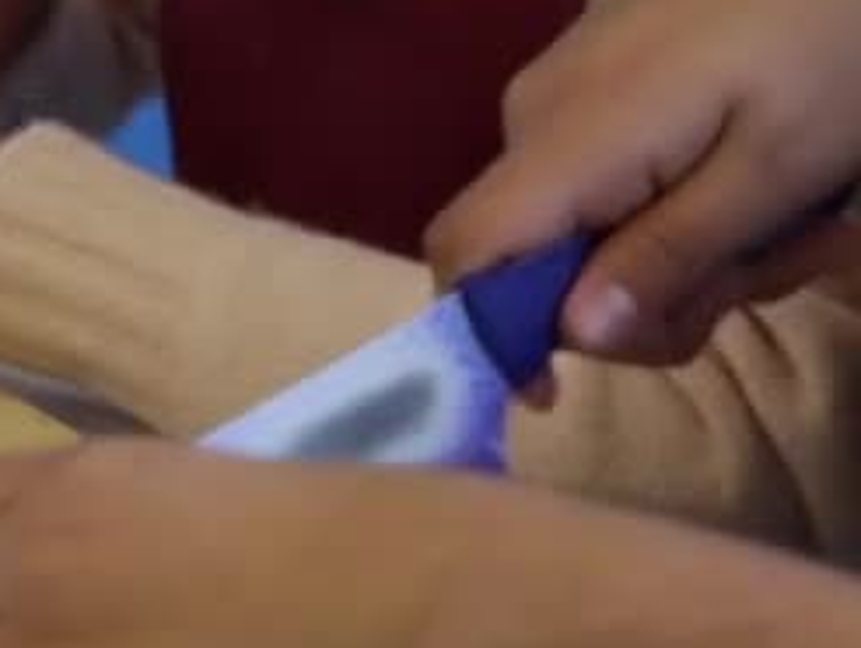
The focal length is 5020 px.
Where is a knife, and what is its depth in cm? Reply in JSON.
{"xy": [449, 366], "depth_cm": 144.5}
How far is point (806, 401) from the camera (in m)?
1.667
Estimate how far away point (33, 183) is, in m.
1.774
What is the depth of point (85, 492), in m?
1.347
